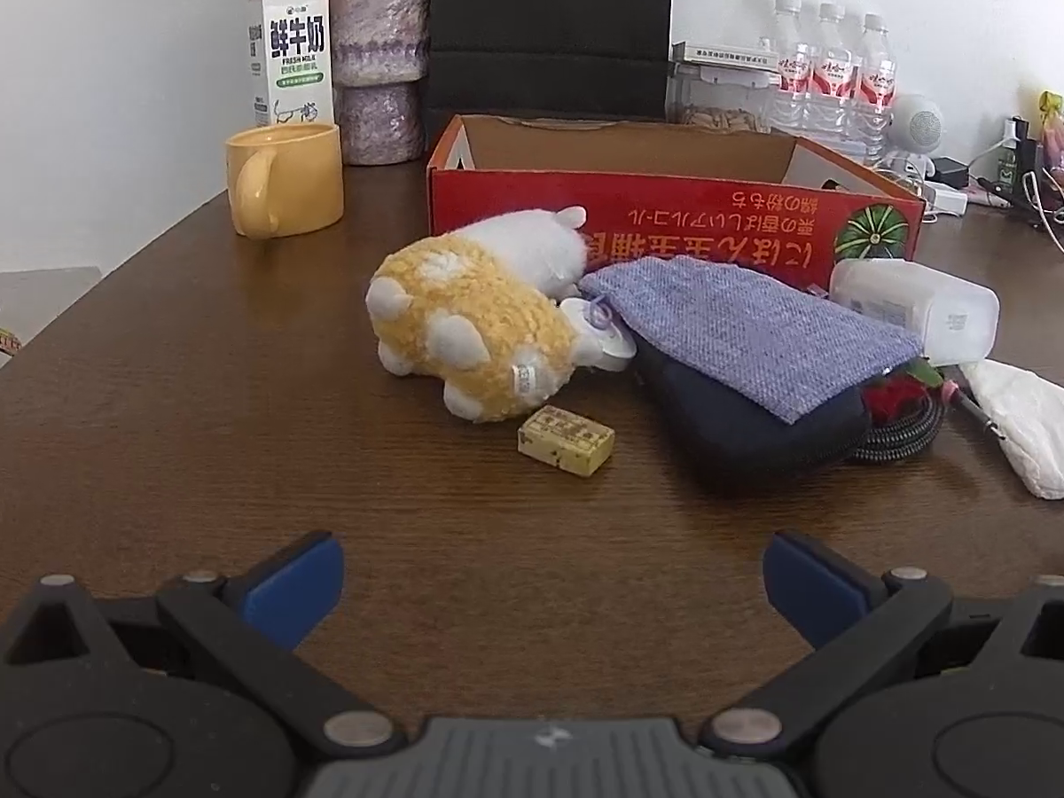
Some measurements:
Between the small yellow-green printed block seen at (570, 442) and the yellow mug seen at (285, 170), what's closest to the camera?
The small yellow-green printed block.
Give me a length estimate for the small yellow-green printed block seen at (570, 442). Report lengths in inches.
Approx. 1.3 in.
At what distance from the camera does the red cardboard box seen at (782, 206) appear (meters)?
Approx. 0.383 m.
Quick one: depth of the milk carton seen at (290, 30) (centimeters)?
Approx. 55.9 cm.
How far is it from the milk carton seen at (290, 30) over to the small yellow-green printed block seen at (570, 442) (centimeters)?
Approx. 55.3 cm.
